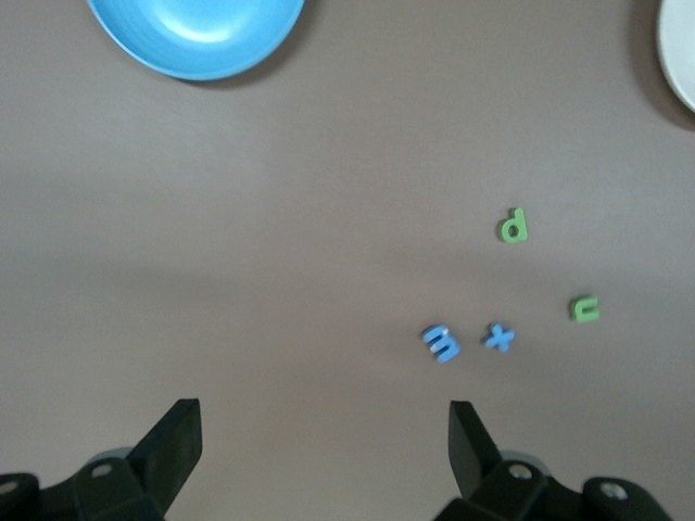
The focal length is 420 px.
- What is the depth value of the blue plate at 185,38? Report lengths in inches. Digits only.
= 15.1
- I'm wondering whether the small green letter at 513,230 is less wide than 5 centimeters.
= Yes
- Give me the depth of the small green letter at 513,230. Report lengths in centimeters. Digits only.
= 42.0
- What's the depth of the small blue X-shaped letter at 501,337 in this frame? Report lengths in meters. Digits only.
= 0.432
